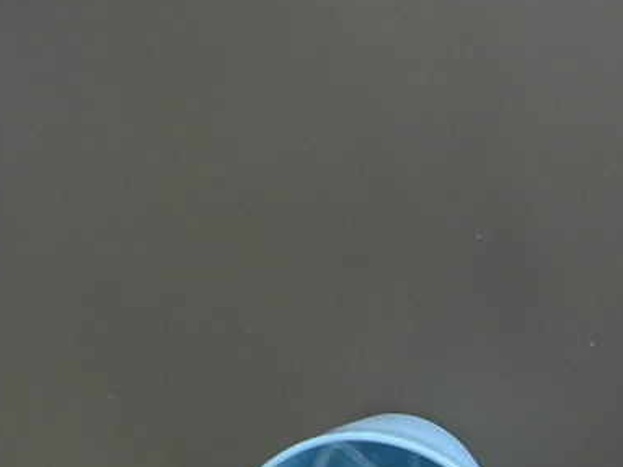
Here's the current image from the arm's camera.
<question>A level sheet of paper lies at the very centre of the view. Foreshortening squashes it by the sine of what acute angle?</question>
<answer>78 degrees</answer>
